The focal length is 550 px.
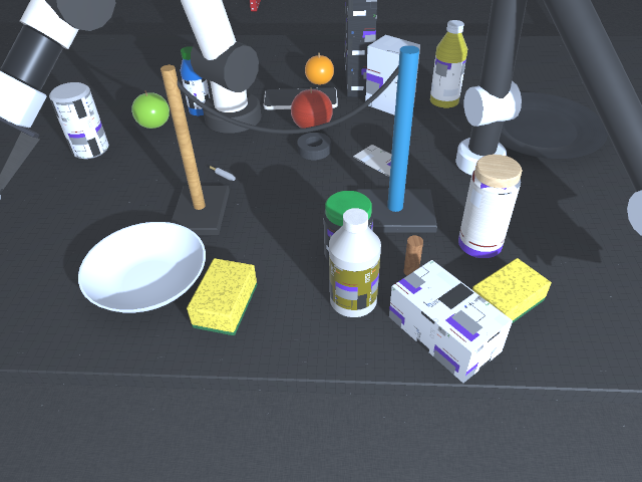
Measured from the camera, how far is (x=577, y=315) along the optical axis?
72.1cm

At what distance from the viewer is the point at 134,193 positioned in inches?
36.63

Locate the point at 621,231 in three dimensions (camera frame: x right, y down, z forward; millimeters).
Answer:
(461, -15, 835)

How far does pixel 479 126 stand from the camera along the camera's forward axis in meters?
0.894

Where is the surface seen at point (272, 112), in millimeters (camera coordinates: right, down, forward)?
(-98, -259, 1109)

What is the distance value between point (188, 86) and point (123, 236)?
390mm

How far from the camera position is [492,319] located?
64.0cm

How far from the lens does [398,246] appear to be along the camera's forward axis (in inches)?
32.39

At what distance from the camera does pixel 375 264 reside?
675 millimetres

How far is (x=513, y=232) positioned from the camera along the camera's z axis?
0.839 m

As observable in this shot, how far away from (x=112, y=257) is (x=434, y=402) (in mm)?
929

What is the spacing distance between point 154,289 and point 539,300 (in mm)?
525

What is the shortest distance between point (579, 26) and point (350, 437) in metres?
1.023

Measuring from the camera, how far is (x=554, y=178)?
36.77 inches

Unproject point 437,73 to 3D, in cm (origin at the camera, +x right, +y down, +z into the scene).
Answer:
(22.9, -32.8, 107.2)

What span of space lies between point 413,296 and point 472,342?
0.091m

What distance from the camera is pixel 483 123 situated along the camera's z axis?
2.855ft
